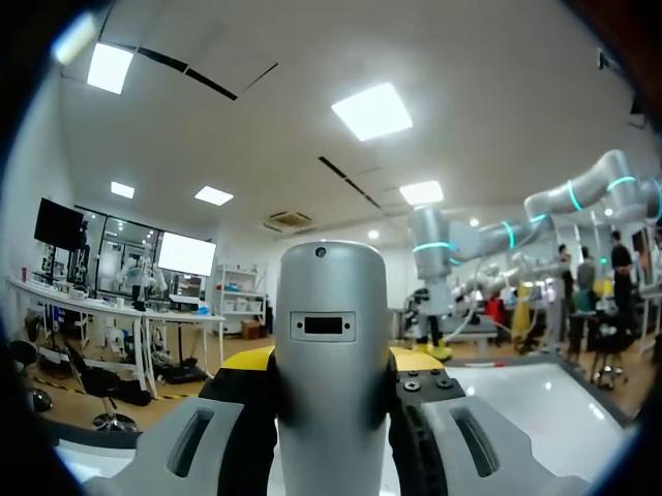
what is distance of the upright probe seen at 331,311 to the camera
A. 0.08 m B. 0.15 m
A. 0.08 m
depth from camera for the surface at 394,149
A. 2.30 m B. 3.42 m
A. 2.30 m
Which is further into the scene, the surface at 179,248 or the surface at 228,141?
A. the surface at 179,248 B. the surface at 228,141
B. the surface at 228,141
Is the surface at 232,323 set back farther from the camera than the surface at 266,176?
A. Yes B. No
A. Yes
